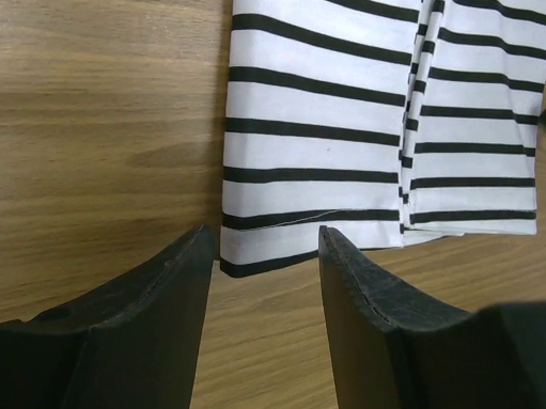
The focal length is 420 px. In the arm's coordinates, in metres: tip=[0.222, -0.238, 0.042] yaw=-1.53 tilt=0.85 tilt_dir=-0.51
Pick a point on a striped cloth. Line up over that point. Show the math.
Striped cloth: pixel (389, 61)
Where the gripper would land: (240, 221)
Gap right in the picture ≈ 0.077 m
Gap up in the picture ≈ 0.065 m
Picture right, in the arm's axes = (cos(yaw), sin(yaw)) = (cos(-1.53), sin(-1.53)) = (0.041, -0.999)
Picture up, in the arm's axes = (-sin(yaw), cos(yaw)) = (0.999, 0.041)
Move = gap right * picture right + gap up * picture up = 0.077 * (0.041, -0.999) + 0.065 * (0.999, 0.041) = (0.068, -0.074) m
Target = tip + move = (0.222, -0.238) + (0.068, -0.074) = (0.290, -0.312) m
Distance to move = sqrt(0.068^2 + (-0.074)^2) = 0.100 m
Lined up before the move (within 0.02 m)? 0.100 >= 0.02, so no
